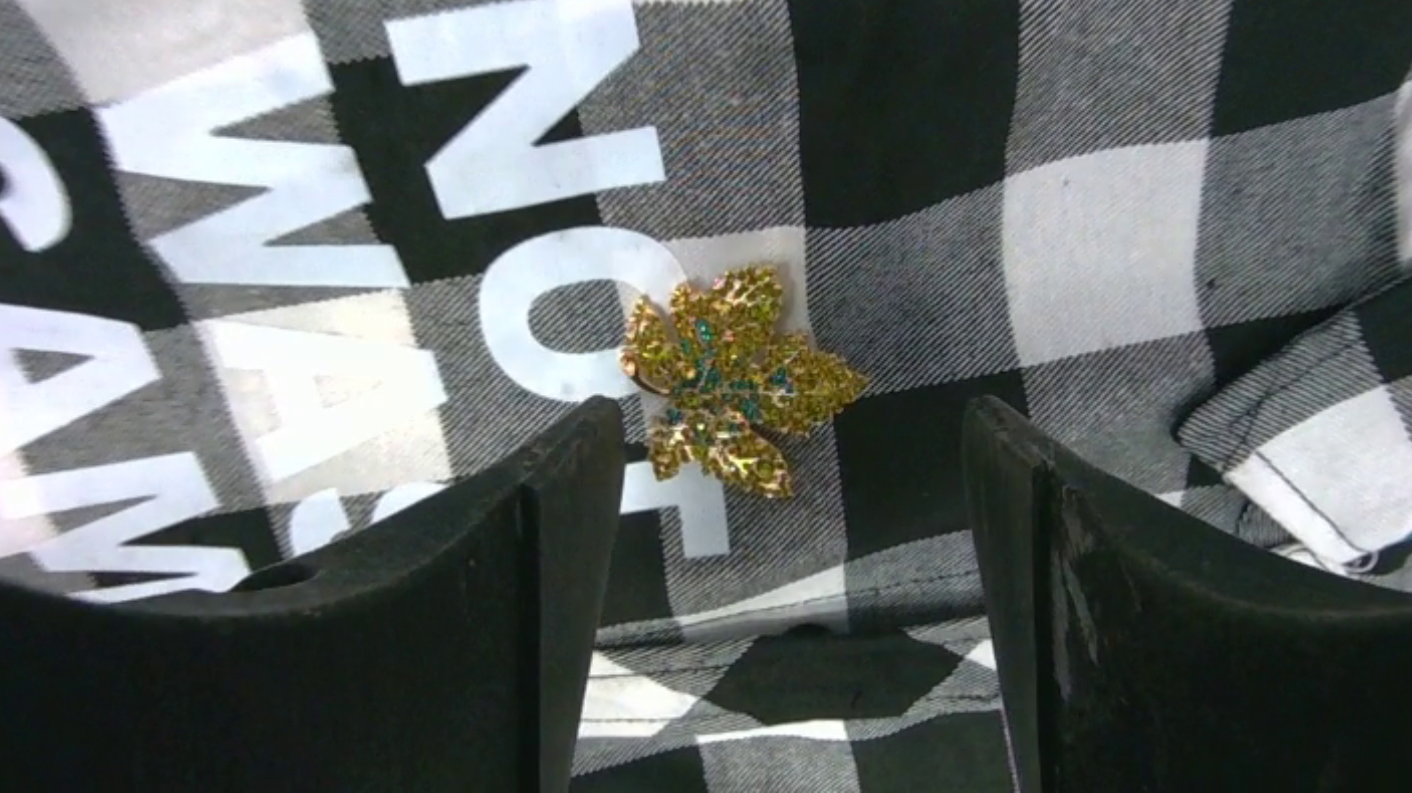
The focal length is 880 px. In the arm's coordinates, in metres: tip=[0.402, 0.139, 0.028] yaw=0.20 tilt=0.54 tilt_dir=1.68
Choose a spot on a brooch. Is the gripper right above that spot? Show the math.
Brooch: pixel (740, 376)
Where the gripper would land: (790, 397)
Gap right in the picture ≈ -0.008 m
Gap up in the picture ≈ 0.004 m
Picture right, in the arm's axes = (cos(yaw), sin(yaw)) = (cos(0.20), sin(0.20)) = (0.980, 0.199)
Picture up, in the arm's axes = (-sin(yaw), cos(yaw)) = (-0.199, 0.980)
Move = gap right · picture right + gap up · picture up = -0.008 · (0.980, 0.199) + 0.004 · (-0.199, 0.980) = (-0.009, 0.002) m
New position = tip + move = (0.402, 0.139) + (-0.009, 0.002) = (0.393, 0.141) m
Length of the move = √((-0.009)² + 0.002²) = 0.009 m
Lined up (within 0.02 m)? 0.009 < 0.02, so yes
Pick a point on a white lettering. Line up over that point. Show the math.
White lettering: pixel (563, 35)
Where the gripper would land: (790, 397)
Gap right in the picture ≈ -0.034 m
Gap up in the picture ≈ 0.062 m
Picture right, in the arm's axes = (cos(yaw), sin(yaw)) = (cos(0.20), sin(0.20)) = (0.980, 0.199)
Picture up, in the arm's axes = (-sin(yaw), cos(yaw)) = (-0.199, 0.980)
Move = gap right · picture right + gap up · picture up = -0.034 · (0.980, 0.199) + 0.062 · (-0.199, 0.980) = (-0.046, 0.054) m
New position = tip + move = (0.402, 0.139) + (-0.046, 0.054) = (0.356, 0.193) m
Length of the move = √((-0.046)² + 0.054²) = 0.071 m
Lined up to begin with (within 0.02 m)? 0.071 ≥ 0.02, so no
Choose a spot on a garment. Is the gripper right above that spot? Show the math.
Garment: pixel (392, 91)
Where the gripper would land: (790, 397)
Gap right in the picture ≈ -0.061 m
Gap up in the picture ≈ 0.053 m
Picture right, in the arm's axes = (cos(yaw), sin(yaw)) = (cos(0.20), sin(0.20)) = (0.980, 0.199)
Picture up, in the arm's axes = (-sin(yaw), cos(yaw)) = (-0.199, 0.980)
Move = gap right · picture right + gap up · picture up = -0.061 · (0.980, 0.199) + 0.053 · (-0.199, 0.980) = (-0.070, 0.040) m
New position = tip + move = (0.402, 0.139) + (-0.070, 0.040) = (0.332, 0.179) m
Length of the move = √((-0.070)² + 0.040²) = 0.081 m
Lined up (within 0.02 m)? 0.081 ≥ 0.02, so no
